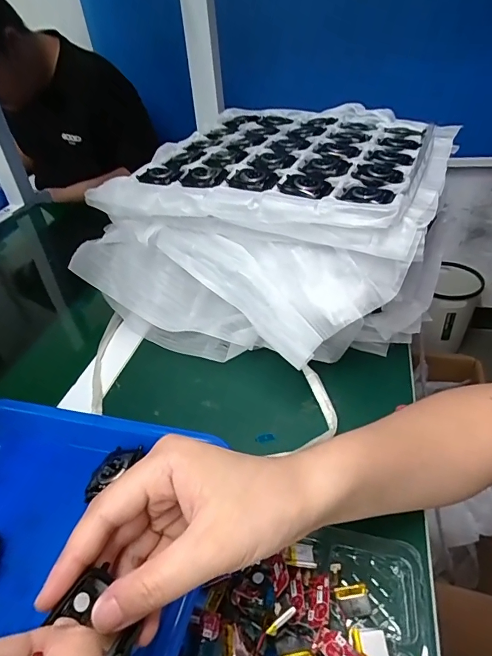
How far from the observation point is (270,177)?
405 mm

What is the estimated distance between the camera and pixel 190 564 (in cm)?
17.9

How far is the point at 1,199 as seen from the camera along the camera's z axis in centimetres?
86.7

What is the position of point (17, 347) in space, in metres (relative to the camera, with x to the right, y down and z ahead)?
(-0.941, 0.080, 1.717)

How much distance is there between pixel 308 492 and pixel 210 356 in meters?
0.247

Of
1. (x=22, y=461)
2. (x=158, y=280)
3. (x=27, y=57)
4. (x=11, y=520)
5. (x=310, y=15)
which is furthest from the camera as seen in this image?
(x=27, y=57)

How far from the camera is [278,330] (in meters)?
0.377

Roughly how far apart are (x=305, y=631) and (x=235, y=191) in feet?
1.126

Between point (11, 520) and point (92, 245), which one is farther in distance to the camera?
point (92, 245)

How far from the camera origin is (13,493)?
0.312 meters

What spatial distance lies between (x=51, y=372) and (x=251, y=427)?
32.61 inches

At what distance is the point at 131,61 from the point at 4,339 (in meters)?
1.177

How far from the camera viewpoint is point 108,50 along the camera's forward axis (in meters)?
1.164

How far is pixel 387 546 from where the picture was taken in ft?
0.902

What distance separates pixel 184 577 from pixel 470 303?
1156mm

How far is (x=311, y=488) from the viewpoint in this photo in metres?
0.213

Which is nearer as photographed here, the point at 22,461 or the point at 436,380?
the point at 22,461

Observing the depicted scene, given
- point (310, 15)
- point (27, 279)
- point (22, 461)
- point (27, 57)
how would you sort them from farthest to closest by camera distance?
point (27, 279) > point (27, 57) > point (310, 15) > point (22, 461)

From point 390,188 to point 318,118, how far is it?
0.204 meters

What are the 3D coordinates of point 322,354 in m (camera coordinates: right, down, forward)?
(0.076, 0.026, 0.414)

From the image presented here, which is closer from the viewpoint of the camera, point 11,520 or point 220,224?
point 11,520

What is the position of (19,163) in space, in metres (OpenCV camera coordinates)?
(-0.443, -0.322, 0.815)

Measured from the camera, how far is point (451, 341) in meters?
1.194
